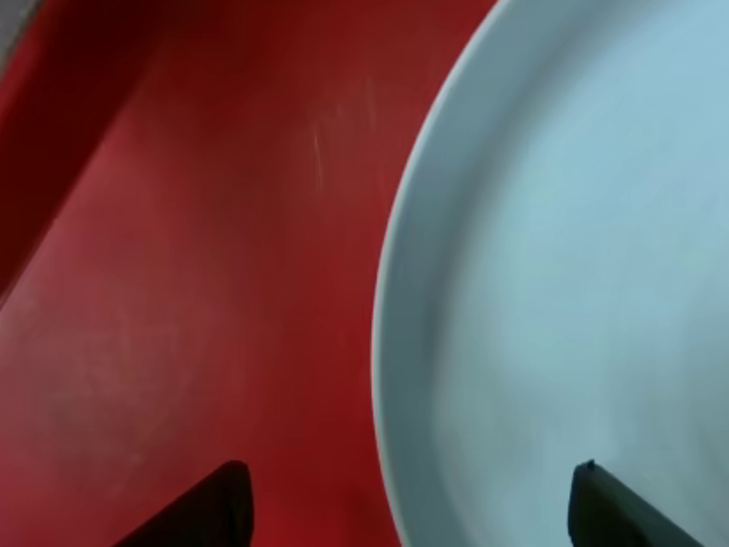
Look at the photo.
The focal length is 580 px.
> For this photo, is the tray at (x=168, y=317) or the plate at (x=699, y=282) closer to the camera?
plate
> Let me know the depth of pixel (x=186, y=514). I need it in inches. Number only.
2.9
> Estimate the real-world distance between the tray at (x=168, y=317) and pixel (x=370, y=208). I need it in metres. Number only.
0.053
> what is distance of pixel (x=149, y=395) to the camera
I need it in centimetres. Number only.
13.7
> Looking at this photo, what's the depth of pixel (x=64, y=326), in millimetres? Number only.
142
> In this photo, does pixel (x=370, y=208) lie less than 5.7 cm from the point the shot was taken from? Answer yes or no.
No
